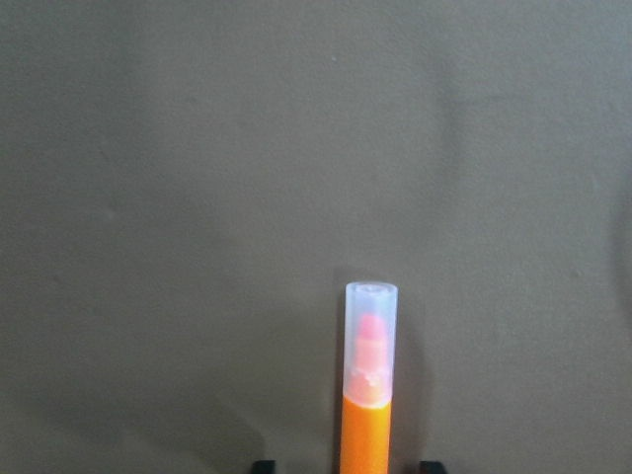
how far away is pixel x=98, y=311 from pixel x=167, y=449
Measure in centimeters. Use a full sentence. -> The straight-line distance between pixel x=167, y=449 and pixel x=98, y=311 is 5.2 cm.
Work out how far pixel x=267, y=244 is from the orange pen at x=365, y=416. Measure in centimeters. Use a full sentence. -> The Euclidean distance from pixel x=267, y=244 to the orange pen at x=365, y=416 measures 6.1 cm.
